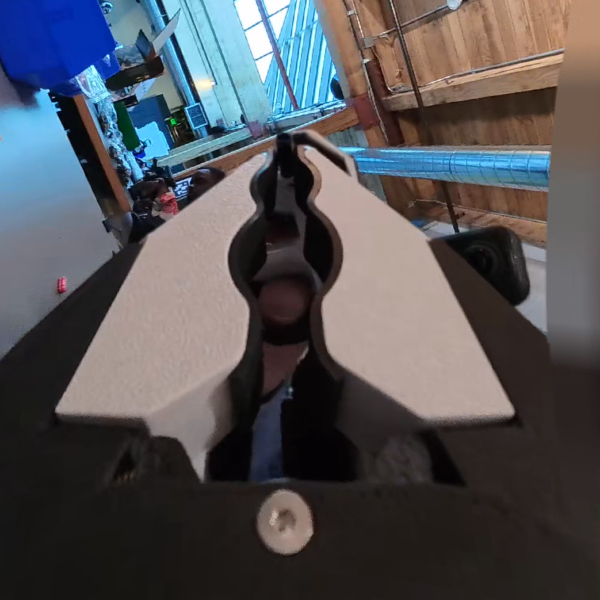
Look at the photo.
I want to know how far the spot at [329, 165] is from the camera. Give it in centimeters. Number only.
11.6
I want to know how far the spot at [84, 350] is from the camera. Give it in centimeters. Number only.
7.5
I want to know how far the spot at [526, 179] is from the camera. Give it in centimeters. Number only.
243.5
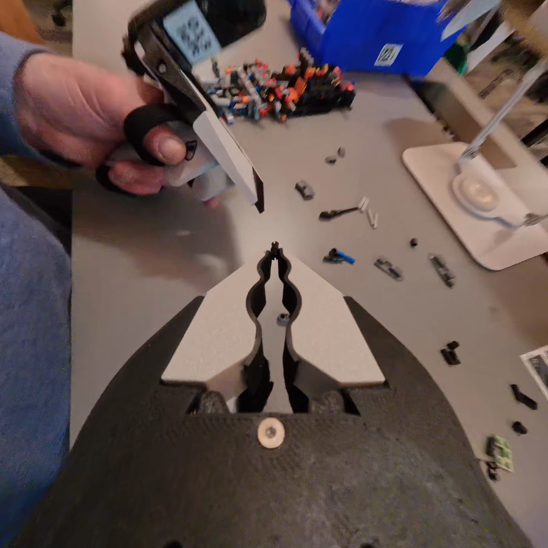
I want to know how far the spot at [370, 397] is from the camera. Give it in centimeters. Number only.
6.0
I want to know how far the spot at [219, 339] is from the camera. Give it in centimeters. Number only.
7.6
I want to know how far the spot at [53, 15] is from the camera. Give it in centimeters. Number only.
152.6
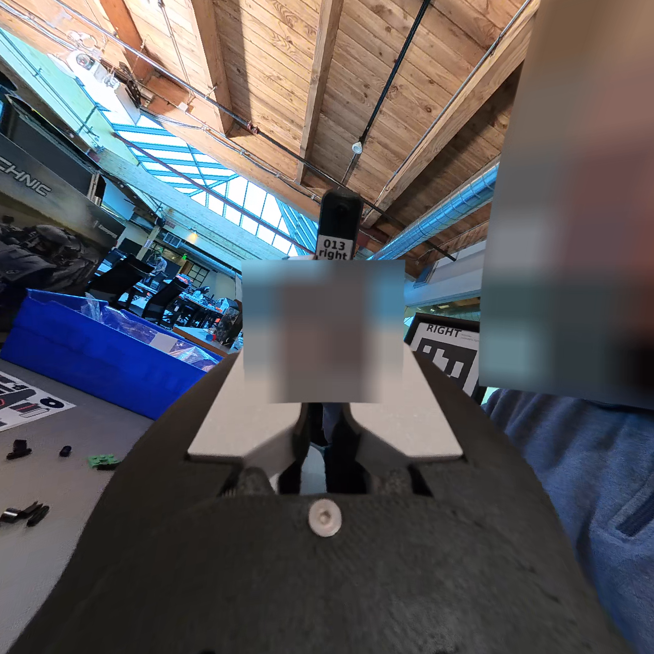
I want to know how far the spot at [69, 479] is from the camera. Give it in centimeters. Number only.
25.2
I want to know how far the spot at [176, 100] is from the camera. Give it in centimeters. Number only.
385.0
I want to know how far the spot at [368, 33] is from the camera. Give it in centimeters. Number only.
225.3
